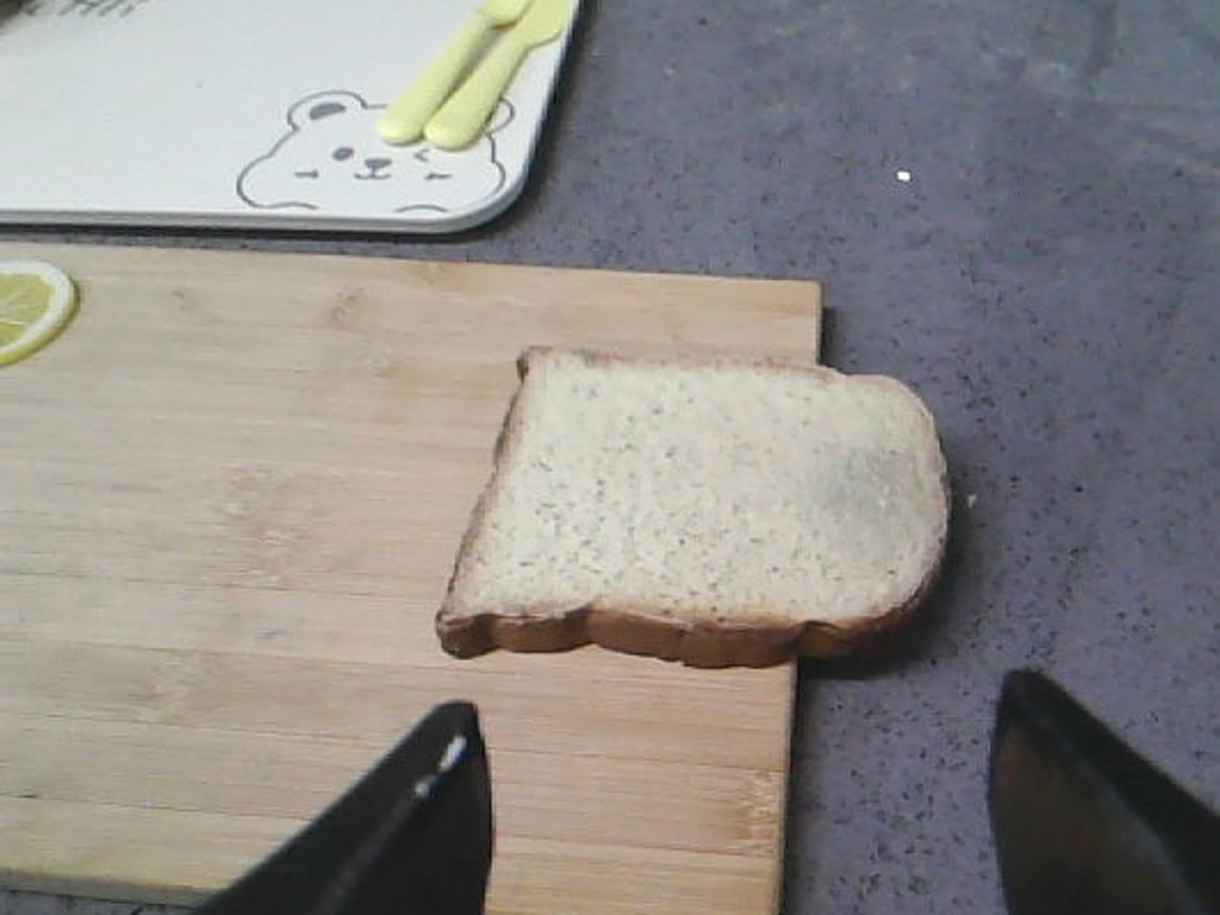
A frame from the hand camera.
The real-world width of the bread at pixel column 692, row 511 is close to 13.4 cm.
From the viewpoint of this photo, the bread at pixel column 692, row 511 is 32.5 cm away.
